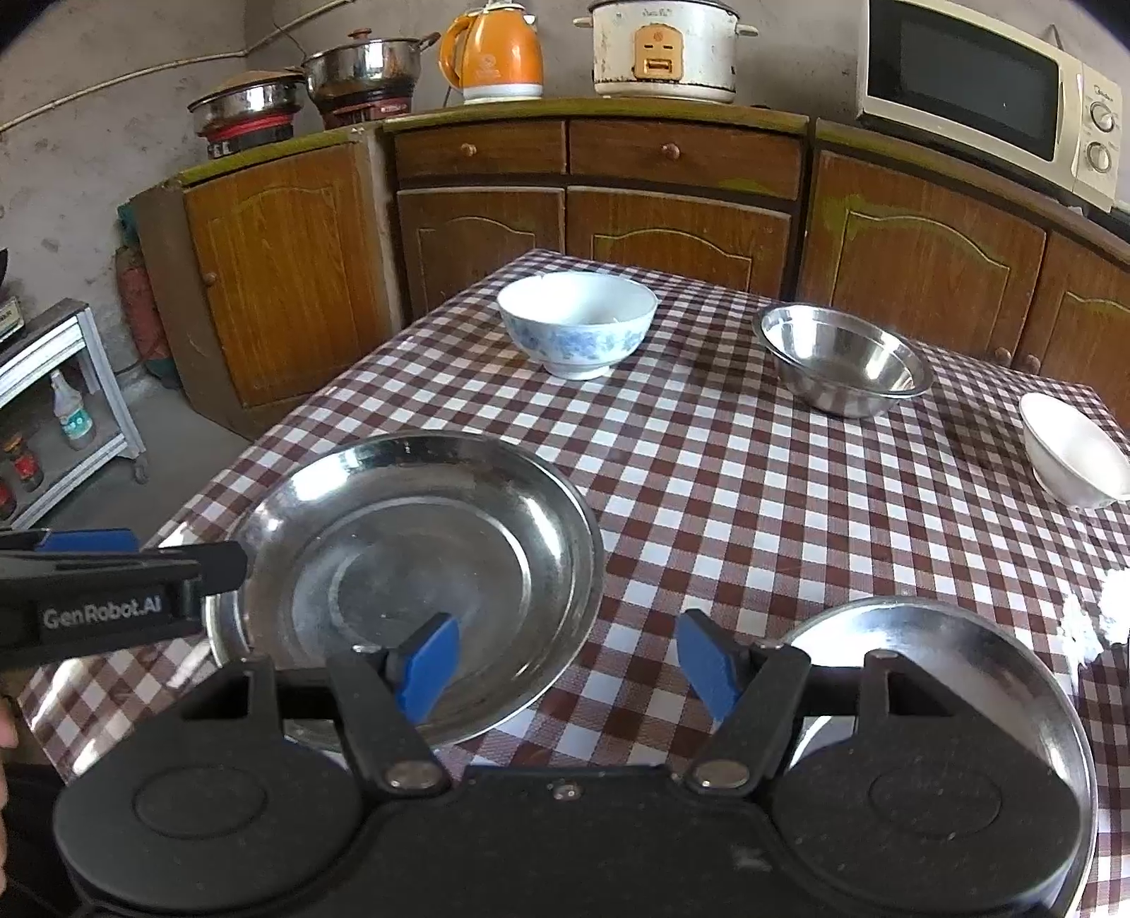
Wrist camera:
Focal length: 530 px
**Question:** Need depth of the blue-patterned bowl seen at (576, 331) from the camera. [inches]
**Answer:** Approx. 14.2 inches

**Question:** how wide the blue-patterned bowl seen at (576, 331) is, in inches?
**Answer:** Approx. 4.4 inches

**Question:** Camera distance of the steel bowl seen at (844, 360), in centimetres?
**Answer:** Approx. 43.2 centimetres

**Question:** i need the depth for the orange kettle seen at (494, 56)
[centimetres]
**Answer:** Approx. 73.3 centimetres

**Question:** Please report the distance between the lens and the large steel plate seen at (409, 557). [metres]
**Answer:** Approx. 0.288 metres

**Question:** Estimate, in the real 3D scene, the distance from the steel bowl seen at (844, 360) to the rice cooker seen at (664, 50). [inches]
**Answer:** Approx. 25.2 inches

